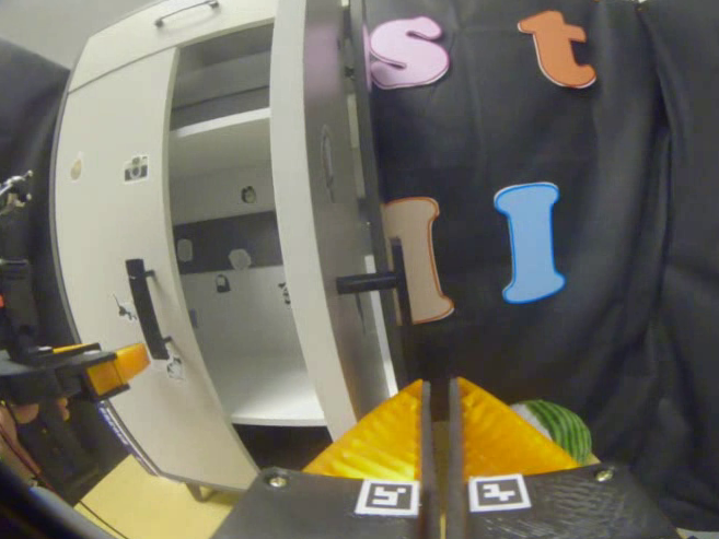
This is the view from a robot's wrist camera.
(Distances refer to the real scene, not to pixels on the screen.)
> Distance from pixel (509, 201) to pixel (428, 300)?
0.294m.
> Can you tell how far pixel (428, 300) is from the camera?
0.741m.
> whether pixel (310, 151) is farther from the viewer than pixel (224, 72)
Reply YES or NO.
NO.
